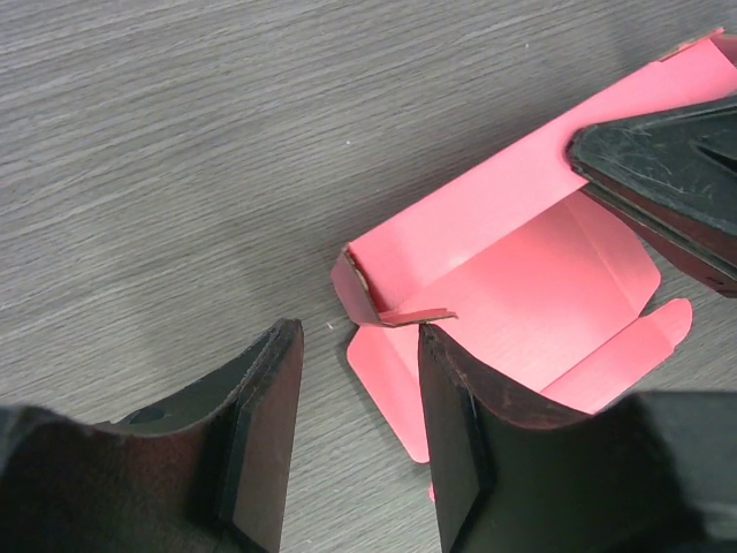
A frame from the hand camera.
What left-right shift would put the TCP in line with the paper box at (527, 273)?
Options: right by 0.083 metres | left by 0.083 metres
right by 0.083 metres
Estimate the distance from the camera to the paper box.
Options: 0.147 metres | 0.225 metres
0.225 metres
